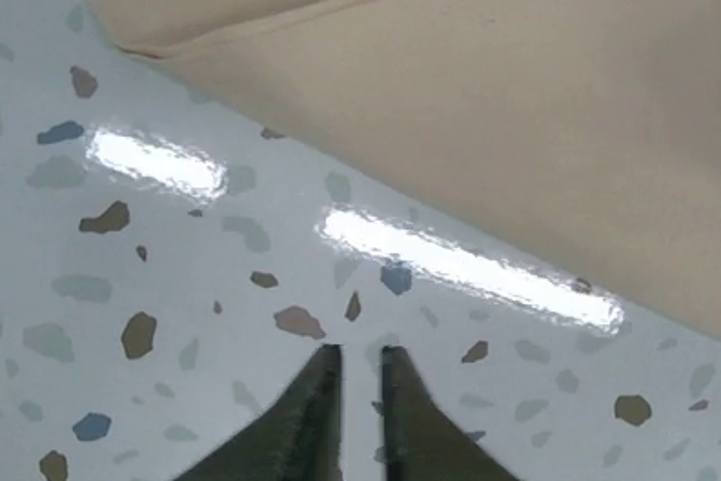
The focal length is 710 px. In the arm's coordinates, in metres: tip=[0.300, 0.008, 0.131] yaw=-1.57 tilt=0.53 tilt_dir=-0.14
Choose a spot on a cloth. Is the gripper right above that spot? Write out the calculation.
Cloth: pixel (563, 86)
Going straight down, the gripper lands at: (350, 200)
Gap right in the picture ≈ 0.076 m
Gap up in the picture ≈ 0.041 m
Picture right, in the arm's axes = (cos(yaw), sin(yaw)) = (cos(-1.57), sin(-1.57)) = (0.001, -1.000)
Picture up, in the arm's axes = (-sin(yaw), cos(yaw)) = (1.000, 0.001)
Move = gap right × picture right + gap up × picture up = 0.076 × (0.001, -1.000) + 0.041 × (1.000, 0.001) = (0.041, -0.076) m
New position = tip + move = (0.300, 0.008) + (0.041, -0.076) = (0.341, -0.068) m
Length of the move = √(0.041² + (-0.076)²) = 0.086 m
Lined up (within 0.02 m)? 0.086 ≥ 0.02, so no
